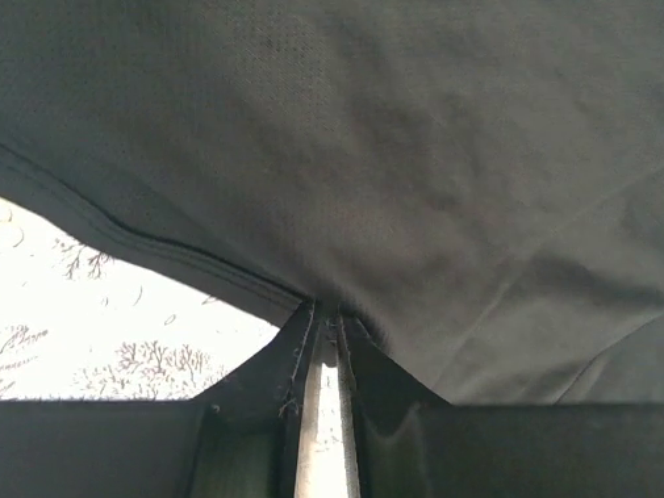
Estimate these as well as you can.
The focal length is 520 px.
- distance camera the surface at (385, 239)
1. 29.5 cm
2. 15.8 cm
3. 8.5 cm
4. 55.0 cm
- 2. 15.8 cm
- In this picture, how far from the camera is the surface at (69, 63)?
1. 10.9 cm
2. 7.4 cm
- 1. 10.9 cm
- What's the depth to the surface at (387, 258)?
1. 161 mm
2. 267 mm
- 1. 161 mm
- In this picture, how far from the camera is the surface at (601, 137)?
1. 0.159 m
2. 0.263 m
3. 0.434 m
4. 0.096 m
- 1. 0.159 m
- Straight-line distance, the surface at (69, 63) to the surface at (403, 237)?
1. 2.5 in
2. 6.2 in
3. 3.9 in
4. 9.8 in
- 3. 3.9 in
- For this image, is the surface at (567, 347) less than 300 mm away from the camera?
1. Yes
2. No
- 1. Yes
